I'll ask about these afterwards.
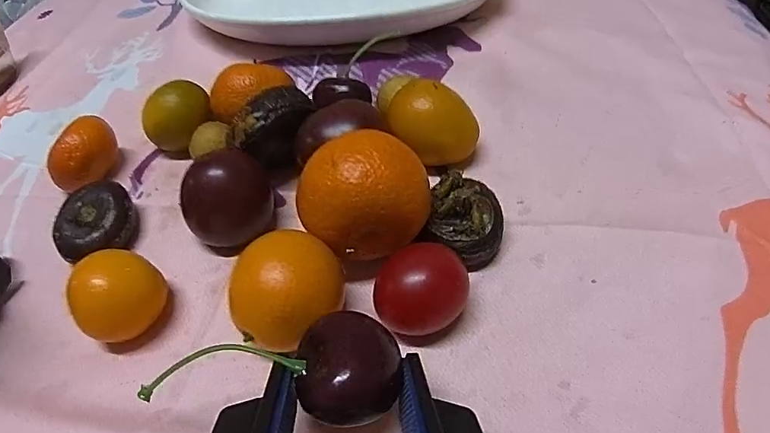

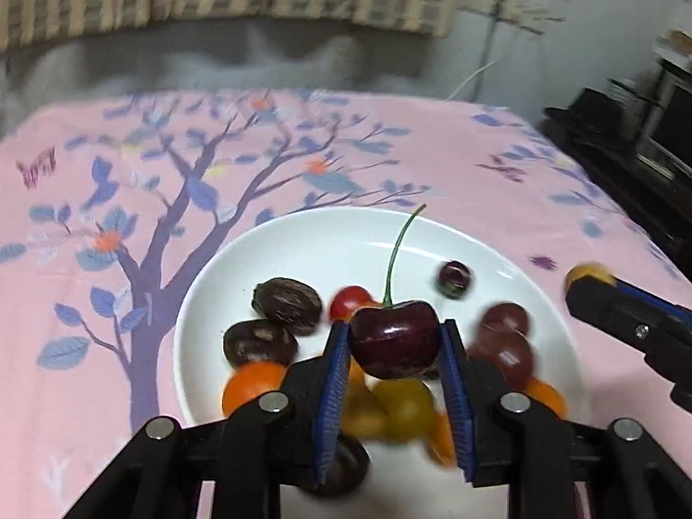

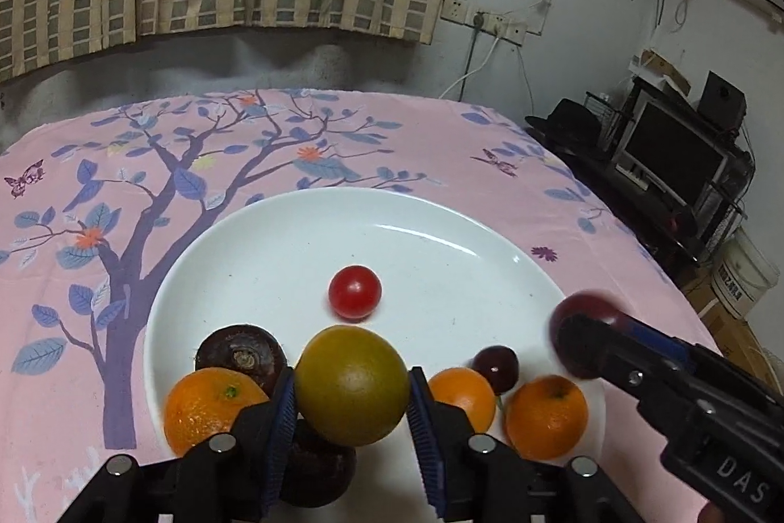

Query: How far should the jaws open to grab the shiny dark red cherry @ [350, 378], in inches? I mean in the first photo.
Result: 1.0 inches
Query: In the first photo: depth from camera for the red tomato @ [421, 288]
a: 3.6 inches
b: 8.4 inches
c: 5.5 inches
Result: c: 5.5 inches
